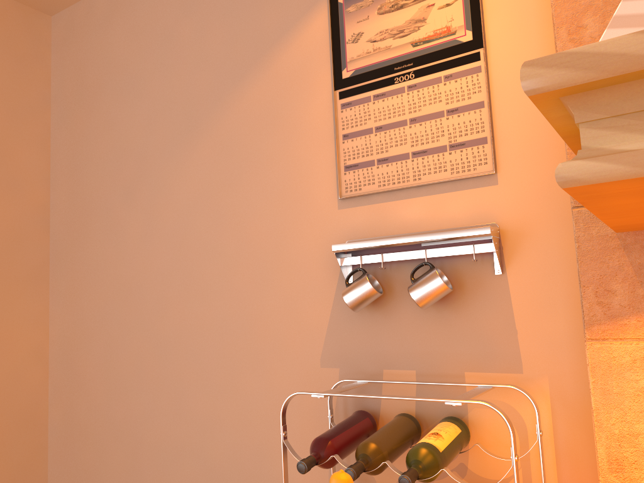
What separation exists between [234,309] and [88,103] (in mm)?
1086

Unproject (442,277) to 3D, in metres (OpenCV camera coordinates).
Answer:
(0.28, 0.08, 1.30)

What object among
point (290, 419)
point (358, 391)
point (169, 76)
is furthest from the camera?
point (169, 76)

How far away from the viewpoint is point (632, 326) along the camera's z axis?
0.98 metres

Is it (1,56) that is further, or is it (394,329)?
(1,56)

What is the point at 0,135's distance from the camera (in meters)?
2.11

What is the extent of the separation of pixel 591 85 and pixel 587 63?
23 millimetres

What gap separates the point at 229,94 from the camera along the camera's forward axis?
1.75 meters

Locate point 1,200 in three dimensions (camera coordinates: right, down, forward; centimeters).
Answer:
(-120, -15, 209)

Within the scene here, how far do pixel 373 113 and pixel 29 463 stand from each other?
5.89 ft

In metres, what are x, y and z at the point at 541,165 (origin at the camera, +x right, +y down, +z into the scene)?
(0.48, -0.17, 1.22)

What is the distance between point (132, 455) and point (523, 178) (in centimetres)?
152

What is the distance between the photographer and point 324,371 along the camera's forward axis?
1.49m

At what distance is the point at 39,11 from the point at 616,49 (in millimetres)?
2410

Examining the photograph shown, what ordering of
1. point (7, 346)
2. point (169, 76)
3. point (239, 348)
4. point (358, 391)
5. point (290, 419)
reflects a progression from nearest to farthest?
point (358, 391)
point (290, 419)
point (239, 348)
point (169, 76)
point (7, 346)

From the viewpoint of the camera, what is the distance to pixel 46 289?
220cm

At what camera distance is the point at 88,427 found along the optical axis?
6.61 feet

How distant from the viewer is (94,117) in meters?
2.13

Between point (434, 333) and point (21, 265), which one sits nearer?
point (434, 333)

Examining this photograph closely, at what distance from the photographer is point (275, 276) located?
160 cm

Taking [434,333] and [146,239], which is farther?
[146,239]

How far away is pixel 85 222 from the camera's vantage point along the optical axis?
2110 millimetres

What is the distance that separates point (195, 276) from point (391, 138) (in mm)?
772
